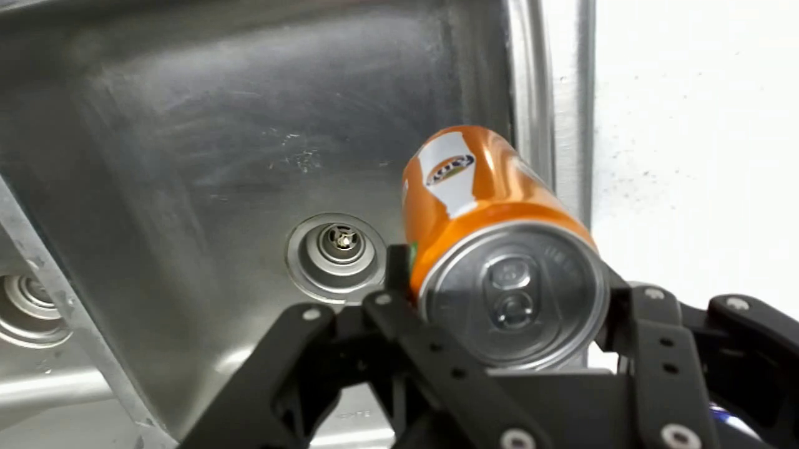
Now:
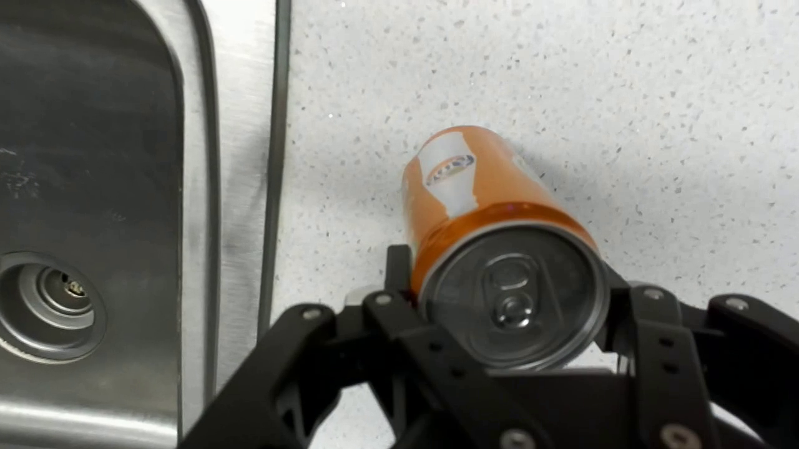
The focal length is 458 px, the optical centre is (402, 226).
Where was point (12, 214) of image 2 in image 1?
[303, 186]
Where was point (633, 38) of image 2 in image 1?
out of view
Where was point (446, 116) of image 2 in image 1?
out of view
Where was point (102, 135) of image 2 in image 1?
[362, 95]
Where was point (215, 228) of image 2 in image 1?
[545, 104]
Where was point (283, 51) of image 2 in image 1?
out of view
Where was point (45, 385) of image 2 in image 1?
hidden
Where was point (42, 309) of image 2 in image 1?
[329, 263]
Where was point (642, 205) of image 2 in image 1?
out of view
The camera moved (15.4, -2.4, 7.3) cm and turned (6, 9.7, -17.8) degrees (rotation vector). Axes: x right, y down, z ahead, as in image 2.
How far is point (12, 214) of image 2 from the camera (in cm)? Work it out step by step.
In image 1: (303, 186)
Lens distortion: small
Without the rotation = (303, 186) rotated by (-6, -9.7, 17.8) degrees = (231, 191)
Disparity in x = 231 - 12 = 219 px
Pixels from centre = 231 - 402 = -171 px
Depth = (focal length · move right - pixels from centre · move ahead) / disparity = (458 · 15.4 - (-171) · 7.3) / 219 = (7053.2 - (-1248.3)) / 219 = 8301.5 / 219 = 37.9 cm
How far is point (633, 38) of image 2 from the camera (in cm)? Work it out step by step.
In image 1: out of view, so can't triangulate
Depth ≈ 21.1 cm
